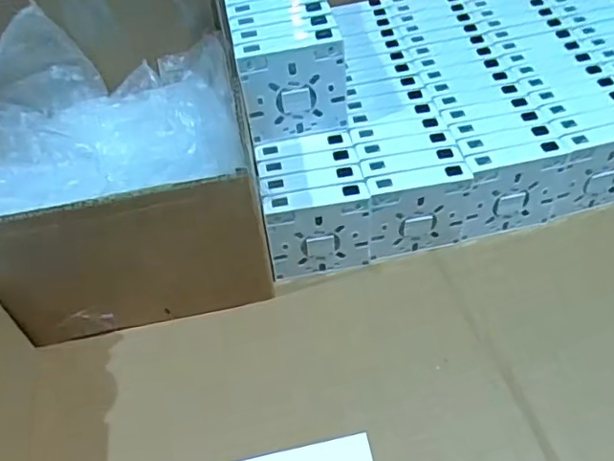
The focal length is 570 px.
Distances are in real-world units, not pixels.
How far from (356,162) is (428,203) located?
0.229 ft

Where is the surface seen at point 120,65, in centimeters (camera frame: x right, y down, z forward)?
(-21.1, -18.6, 64.6)

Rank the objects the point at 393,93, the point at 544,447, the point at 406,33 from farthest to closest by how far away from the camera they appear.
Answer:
the point at 406,33 → the point at 393,93 → the point at 544,447

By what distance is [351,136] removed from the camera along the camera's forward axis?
0.51 meters

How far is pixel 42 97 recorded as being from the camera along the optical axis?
24.67 inches

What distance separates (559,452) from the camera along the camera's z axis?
0.40 meters

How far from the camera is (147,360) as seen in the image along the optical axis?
456 millimetres

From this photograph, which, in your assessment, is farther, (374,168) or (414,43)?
(414,43)

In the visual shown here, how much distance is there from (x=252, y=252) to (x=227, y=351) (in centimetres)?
8.6

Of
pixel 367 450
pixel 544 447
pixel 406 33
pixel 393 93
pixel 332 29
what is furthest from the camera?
pixel 406 33

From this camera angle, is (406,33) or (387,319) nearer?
(387,319)

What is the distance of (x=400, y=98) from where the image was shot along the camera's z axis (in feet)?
1.76

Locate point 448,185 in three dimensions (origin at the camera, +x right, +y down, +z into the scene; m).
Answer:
(0.115, -0.037, 0.466)

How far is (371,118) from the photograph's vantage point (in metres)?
0.52

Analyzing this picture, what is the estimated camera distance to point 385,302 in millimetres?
488

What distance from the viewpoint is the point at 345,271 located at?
0.51 m

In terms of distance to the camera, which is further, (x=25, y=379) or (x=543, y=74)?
(x=543, y=74)

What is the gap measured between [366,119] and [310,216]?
0.12 meters

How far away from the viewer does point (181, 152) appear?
0.56 metres

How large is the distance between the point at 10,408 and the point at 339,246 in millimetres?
293

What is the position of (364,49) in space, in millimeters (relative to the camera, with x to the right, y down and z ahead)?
(59, -186, 588)

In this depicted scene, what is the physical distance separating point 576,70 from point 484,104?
0.338 feet

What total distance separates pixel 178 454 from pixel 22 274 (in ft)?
0.57
